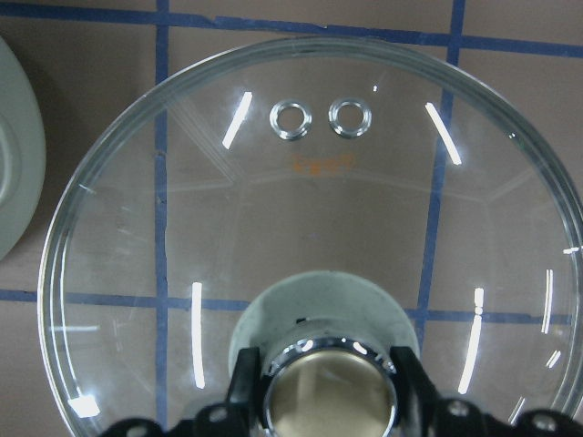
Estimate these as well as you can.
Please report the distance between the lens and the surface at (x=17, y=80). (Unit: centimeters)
I'd say 31.0 cm.

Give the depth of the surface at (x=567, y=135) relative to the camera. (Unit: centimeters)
36.3 cm.

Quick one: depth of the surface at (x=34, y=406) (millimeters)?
That's 397 mm.

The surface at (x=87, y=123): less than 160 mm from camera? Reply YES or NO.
NO.

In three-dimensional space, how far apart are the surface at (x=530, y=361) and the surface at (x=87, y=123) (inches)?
Somewhere around 16.7 in.

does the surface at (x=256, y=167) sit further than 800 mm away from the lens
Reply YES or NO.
NO.

